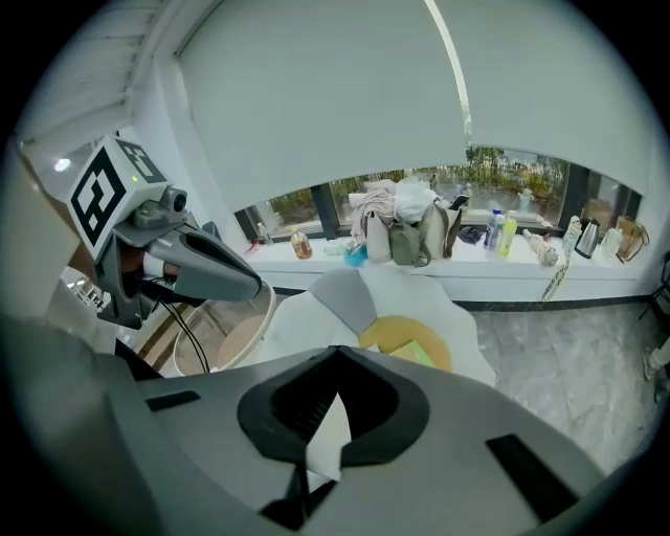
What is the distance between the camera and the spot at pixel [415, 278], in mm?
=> roughly 712 millimetres
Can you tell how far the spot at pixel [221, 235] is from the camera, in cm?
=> roughly 123.0 centimetres
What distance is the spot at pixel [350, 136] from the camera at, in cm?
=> roughly 64.8 centimetres
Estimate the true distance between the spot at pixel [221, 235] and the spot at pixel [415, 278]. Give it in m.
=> roughly 1.554 metres
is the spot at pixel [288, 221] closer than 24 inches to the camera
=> nope
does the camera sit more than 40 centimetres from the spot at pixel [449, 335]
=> yep
